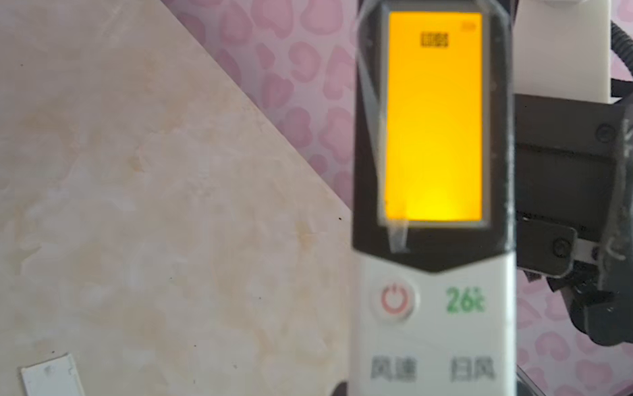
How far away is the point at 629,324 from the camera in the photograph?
0.243 m

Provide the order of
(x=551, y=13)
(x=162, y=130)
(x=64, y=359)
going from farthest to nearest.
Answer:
(x=162, y=130) → (x=64, y=359) → (x=551, y=13)

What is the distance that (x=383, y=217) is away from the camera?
78 millimetres

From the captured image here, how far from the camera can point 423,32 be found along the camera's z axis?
7.6 cm

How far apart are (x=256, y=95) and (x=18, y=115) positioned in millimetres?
363

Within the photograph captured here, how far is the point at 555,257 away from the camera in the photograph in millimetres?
171

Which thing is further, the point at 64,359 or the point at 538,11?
the point at 64,359

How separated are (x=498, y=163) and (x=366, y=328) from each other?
0.035 metres

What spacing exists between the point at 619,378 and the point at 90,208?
0.796 meters

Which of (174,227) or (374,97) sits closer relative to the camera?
(374,97)

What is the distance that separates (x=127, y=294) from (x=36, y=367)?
0.260 ft

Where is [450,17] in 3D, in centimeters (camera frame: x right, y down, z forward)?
(2.4, -3.0, 7.5)

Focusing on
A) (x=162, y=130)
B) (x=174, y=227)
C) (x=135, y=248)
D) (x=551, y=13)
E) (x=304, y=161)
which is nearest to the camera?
(x=551, y=13)

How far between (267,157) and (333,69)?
0.564 feet

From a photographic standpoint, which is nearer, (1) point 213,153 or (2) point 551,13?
(2) point 551,13

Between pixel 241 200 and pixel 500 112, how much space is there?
52.2cm

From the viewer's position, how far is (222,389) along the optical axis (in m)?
0.437

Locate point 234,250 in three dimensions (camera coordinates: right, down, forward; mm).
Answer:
(-80, 49, 532)

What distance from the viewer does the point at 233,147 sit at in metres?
0.632

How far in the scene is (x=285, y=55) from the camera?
74.1cm

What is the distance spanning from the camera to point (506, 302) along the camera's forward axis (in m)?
0.074

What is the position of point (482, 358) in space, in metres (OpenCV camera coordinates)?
(0.028, 0.025, 0.074)

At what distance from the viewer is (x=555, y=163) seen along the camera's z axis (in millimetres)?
168
